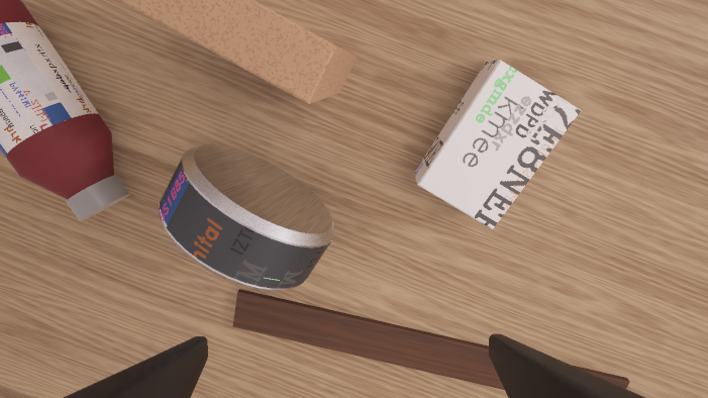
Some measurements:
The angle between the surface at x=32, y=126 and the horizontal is 24 deg.
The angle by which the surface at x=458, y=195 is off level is 0 deg.
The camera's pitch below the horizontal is 74 deg.
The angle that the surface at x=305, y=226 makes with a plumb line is 0 deg.
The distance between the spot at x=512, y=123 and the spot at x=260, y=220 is 0.129 meters.
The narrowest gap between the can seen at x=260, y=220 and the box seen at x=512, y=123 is 0.048 meters.
